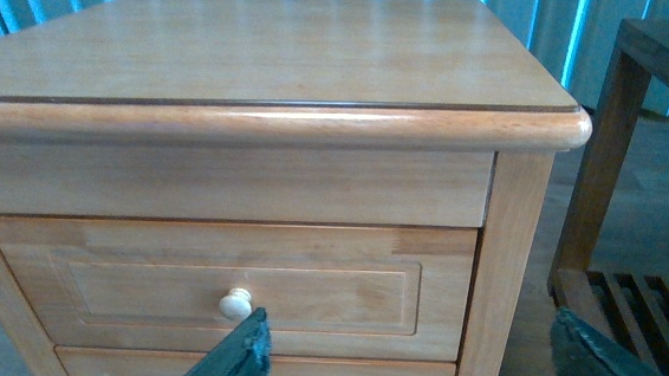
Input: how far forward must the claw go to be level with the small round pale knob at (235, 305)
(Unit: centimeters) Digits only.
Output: 20.8
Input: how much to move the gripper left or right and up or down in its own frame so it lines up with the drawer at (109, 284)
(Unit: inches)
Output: left by 8.7; down by 6.9
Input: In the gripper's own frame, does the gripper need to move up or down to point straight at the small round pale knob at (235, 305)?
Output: down
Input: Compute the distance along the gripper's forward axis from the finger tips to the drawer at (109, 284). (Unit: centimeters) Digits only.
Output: 23.0
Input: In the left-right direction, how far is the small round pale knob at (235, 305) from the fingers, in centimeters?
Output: left by 11.0
